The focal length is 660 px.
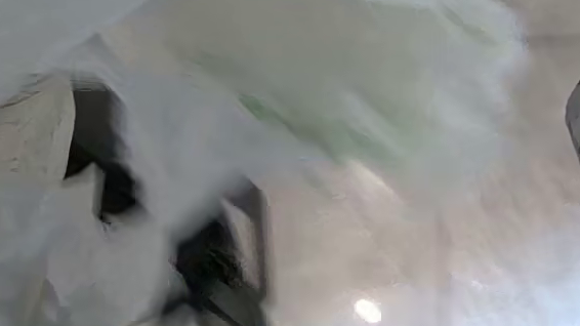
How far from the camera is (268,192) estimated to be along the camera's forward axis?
768 mm

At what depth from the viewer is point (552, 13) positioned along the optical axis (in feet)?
2.248

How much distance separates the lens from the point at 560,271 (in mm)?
790

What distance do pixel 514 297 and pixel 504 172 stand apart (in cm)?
16.2

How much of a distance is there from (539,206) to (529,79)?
150 millimetres

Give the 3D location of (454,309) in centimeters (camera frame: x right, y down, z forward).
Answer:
(19.6, 17.5, 81.1)

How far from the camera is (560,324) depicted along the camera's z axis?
81.6cm

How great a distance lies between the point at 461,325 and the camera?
81.9cm

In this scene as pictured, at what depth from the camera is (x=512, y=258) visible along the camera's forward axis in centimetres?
78.6

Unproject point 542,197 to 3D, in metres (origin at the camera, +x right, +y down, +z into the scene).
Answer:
(0.283, 0.038, 0.757)

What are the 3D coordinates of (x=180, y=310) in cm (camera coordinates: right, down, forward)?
(-9.2, 12.2, 55.4)

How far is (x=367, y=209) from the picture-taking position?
0.766m

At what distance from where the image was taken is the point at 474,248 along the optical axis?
0.781 meters

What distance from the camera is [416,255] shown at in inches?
30.93
